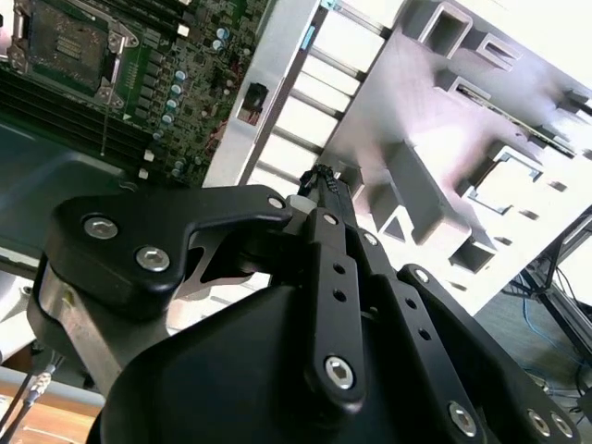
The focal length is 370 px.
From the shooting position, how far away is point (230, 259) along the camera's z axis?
11.3 cm

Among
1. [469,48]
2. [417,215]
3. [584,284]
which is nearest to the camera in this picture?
[417,215]

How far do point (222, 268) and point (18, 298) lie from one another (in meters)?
0.437

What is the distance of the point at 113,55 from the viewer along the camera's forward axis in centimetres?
30.2

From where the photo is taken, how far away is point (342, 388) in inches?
2.49

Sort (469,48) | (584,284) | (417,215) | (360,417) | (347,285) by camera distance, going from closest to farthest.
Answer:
(360,417)
(347,285)
(417,215)
(469,48)
(584,284)

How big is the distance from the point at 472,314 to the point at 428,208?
11.61 inches

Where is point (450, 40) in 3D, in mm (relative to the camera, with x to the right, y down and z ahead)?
(119, -136, 276)

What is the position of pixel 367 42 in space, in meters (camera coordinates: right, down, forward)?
(0.062, -0.151, 0.312)

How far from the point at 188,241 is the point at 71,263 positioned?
2.4cm

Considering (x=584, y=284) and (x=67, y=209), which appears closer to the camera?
(x=67, y=209)

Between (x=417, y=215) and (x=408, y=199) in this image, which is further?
(x=408, y=199)

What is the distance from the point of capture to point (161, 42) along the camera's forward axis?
297mm

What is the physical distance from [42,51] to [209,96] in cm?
14.0

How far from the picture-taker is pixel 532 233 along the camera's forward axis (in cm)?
41.4

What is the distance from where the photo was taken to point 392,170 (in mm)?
353

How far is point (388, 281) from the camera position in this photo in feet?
0.337

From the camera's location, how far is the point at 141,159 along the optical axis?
347mm

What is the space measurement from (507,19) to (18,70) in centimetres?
40.9

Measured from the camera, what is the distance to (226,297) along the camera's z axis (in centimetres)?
46.2

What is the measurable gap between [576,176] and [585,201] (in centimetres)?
3.6

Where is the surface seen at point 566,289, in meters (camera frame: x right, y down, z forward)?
(1.002, 0.258, 1.335)
